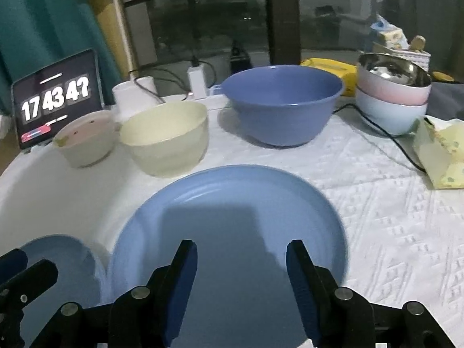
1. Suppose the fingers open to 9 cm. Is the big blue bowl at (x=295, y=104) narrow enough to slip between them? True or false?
False.
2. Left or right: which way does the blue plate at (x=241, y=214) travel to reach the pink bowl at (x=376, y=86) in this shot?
right
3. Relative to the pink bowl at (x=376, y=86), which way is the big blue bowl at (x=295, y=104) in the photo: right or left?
left
